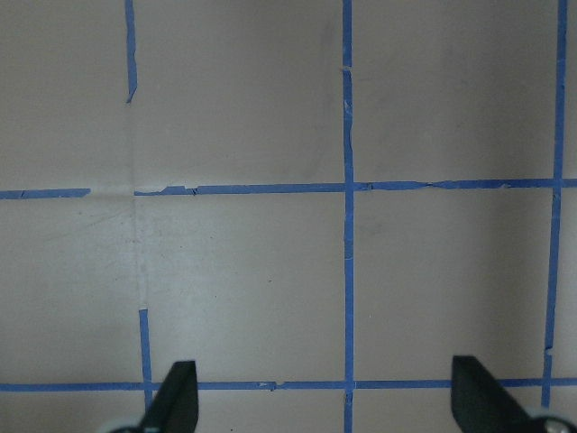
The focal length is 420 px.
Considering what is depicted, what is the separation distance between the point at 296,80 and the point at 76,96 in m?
0.253

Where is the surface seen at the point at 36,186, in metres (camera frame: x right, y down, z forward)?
(-0.298, -0.036, 0.492)

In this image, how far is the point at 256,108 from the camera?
478 millimetres

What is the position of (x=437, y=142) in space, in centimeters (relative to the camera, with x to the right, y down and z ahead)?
(16.8, -8.4, 47.7)

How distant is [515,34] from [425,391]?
42.5cm

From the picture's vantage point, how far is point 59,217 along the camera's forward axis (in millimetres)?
495

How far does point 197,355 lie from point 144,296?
97 millimetres

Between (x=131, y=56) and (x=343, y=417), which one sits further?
(x=343, y=417)

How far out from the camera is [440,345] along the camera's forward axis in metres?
0.502

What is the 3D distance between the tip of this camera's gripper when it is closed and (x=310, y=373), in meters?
0.374

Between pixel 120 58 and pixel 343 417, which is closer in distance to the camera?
pixel 120 58

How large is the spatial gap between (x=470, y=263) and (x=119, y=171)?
1.389 ft

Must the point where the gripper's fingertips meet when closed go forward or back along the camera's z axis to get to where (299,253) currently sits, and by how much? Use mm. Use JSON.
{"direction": "forward", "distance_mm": 334}

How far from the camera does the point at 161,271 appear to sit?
499mm

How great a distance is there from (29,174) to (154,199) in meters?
0.150

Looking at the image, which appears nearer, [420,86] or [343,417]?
[420,86]

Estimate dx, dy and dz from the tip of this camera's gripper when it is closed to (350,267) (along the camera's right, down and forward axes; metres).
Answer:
(0.059, 0.002, 0.334)

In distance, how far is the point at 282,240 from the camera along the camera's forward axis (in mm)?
493

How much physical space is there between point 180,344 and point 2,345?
22.2cm

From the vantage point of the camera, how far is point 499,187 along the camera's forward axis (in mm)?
481

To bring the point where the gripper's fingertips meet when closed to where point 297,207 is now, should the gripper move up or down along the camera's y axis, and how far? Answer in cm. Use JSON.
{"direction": "up", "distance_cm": 6.9}

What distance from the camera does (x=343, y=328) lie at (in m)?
0.502

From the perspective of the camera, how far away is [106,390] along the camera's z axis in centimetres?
51.6

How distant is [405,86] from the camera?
0.472 metres

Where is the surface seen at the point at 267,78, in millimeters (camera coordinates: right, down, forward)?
(-26, -155, 474)
